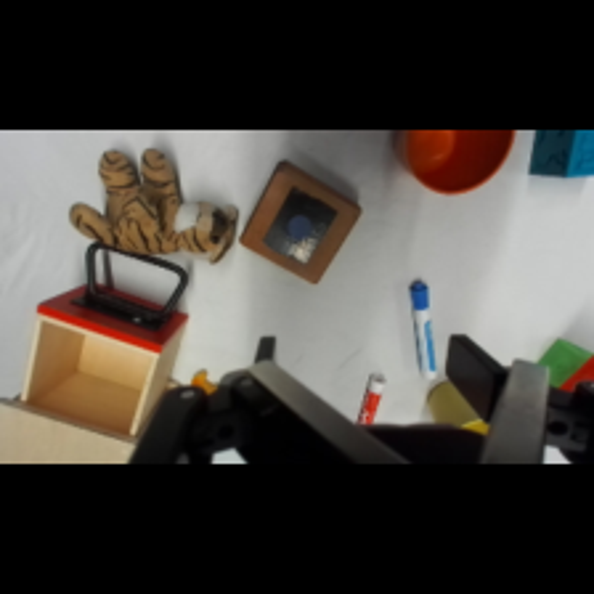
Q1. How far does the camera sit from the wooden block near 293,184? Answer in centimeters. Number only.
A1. 29.2

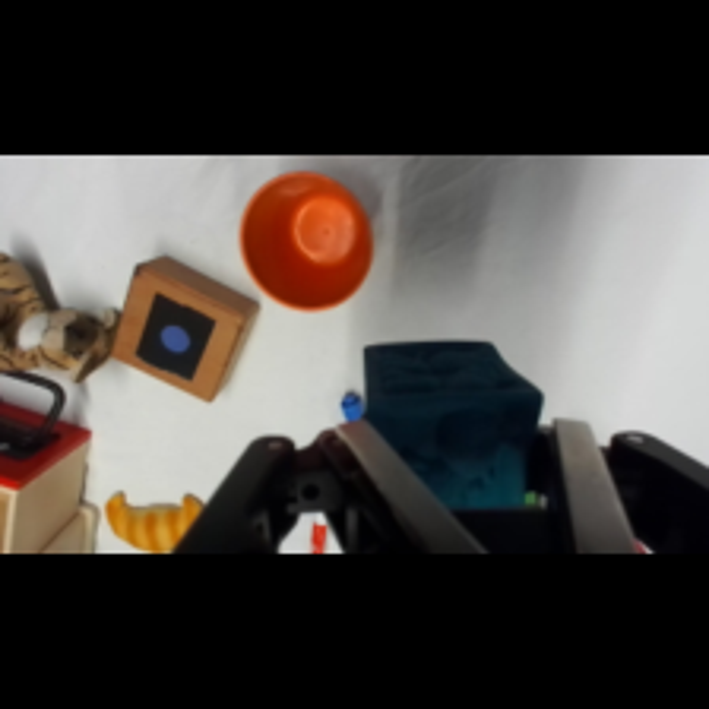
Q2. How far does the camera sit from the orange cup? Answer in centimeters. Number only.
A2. 29.6

